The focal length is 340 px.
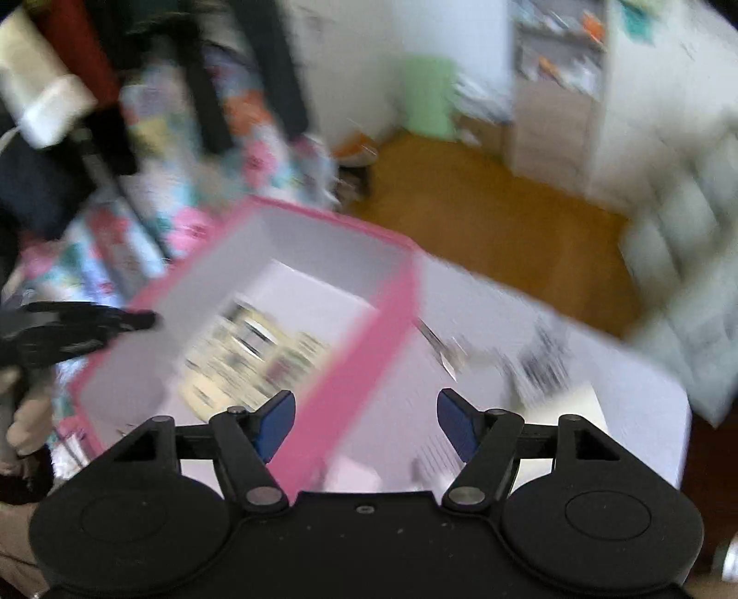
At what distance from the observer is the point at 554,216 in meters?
1.531

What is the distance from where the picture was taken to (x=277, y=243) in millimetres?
405

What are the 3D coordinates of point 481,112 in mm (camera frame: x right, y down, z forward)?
(719, -1264, 1720)

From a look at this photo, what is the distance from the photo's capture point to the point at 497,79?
5.313 ft

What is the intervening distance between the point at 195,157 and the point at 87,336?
30.96 inches

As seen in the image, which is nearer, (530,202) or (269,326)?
(269,326)

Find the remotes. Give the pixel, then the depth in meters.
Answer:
[258,355], 0.334 meters

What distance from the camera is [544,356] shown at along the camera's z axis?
319mm

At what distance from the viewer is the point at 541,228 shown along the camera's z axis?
148.0 centimetres

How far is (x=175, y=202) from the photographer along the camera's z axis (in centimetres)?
76.6

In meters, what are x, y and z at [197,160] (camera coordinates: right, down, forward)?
(-0.464, -0.448, 0.805)

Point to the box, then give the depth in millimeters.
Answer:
(369, 341), 256 millimeters

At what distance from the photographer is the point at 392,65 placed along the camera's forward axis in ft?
6.152

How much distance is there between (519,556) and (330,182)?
4.602 ft

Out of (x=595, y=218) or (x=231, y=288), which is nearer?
(x=231, y=288)

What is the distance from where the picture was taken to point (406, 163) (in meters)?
1.956

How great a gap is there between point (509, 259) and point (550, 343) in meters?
1.177

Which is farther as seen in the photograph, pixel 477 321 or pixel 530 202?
pixel 530 202

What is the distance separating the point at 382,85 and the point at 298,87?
1542 millimetres
